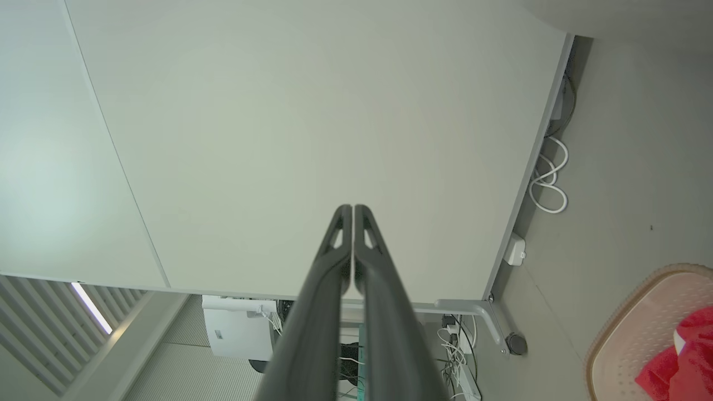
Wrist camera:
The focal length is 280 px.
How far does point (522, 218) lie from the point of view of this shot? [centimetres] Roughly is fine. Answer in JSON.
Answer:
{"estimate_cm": 87}
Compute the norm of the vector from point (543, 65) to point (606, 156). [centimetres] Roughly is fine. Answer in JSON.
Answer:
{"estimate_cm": 25}
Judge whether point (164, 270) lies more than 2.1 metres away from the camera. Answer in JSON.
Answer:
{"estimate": false}
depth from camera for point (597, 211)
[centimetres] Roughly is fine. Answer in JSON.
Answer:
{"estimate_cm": 59}
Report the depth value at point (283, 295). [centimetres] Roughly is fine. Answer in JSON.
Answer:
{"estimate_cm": 101}
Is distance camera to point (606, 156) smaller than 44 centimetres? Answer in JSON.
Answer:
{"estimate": false}
